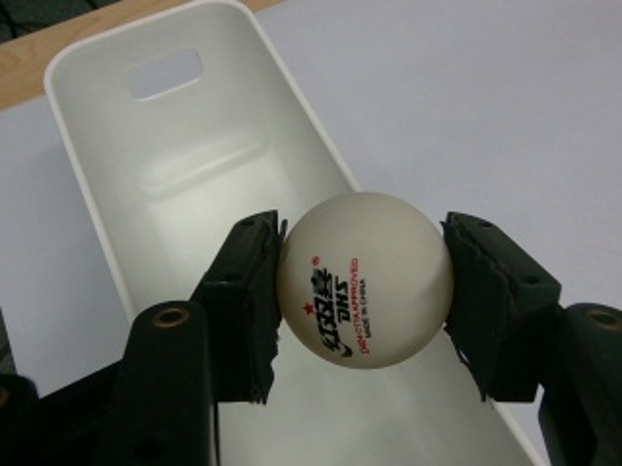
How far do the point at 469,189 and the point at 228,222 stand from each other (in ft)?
0.504

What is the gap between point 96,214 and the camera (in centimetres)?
16.3

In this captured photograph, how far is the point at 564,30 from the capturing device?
318 mm

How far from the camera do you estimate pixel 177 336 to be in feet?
0.219

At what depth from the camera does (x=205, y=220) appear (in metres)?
0.263

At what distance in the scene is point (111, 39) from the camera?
0.201m

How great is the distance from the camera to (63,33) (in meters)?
0.366

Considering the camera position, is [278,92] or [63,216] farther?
[63,216]

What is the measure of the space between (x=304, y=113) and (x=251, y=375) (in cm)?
12.6

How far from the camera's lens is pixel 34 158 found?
290 mm

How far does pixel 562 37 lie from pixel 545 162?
0.386 ft

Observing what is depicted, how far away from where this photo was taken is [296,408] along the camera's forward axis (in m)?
0.219

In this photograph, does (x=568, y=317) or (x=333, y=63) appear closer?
(x=568, y=317)

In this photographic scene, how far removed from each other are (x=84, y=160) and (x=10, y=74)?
240 mm

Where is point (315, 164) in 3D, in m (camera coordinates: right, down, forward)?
(0.002, -0.032, 0.199)

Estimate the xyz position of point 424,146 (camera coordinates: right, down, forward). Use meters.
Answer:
(0.076, -0.058, 0.281)

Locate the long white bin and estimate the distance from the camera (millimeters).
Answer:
[191, 175], 276 millimeters

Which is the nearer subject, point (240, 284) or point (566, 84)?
point (240, 284)
